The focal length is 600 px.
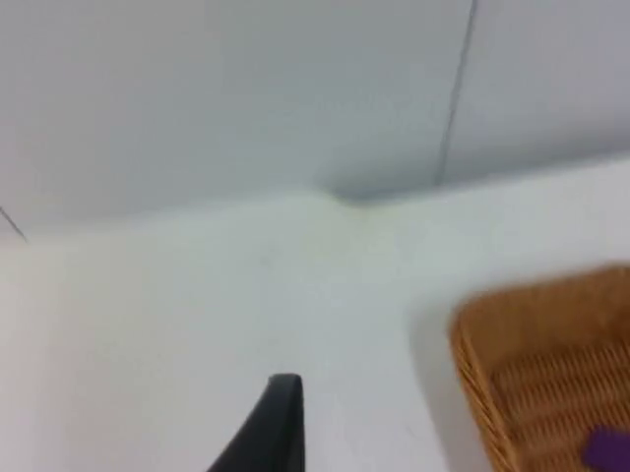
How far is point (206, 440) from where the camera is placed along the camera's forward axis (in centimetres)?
45.7

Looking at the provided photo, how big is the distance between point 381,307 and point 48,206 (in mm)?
297

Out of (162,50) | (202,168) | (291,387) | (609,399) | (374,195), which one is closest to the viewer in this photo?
(291,387)

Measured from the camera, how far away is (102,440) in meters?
0.459

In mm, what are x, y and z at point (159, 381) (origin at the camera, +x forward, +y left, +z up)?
(481, 126, -107)

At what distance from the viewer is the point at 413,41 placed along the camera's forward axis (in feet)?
1.548

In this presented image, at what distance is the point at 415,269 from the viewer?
524mm

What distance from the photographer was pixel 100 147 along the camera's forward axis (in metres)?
0.476

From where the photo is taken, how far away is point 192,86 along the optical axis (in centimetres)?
44.7

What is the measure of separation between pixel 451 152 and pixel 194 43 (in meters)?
0.297

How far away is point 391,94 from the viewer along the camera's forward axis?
1.695 feet

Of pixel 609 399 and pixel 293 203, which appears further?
pixel 293 203

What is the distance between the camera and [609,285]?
443mm

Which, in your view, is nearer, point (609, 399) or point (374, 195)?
point (609, 399)

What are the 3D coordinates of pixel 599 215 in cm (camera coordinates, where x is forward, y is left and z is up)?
(54.8, -25.3, 2.8)

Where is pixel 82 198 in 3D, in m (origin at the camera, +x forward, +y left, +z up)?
(0.522, 0.203, 0.042)

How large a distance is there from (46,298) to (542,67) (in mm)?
473

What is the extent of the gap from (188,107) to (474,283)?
0.905ft

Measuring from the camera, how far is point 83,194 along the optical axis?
0.519 m

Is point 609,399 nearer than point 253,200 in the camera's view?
Yes

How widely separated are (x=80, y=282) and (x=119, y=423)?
0.133 m

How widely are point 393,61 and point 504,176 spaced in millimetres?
169

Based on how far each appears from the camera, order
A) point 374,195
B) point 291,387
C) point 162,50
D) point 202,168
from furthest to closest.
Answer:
point 374,195 → point 202,168 → point 162,50 → point 291,387
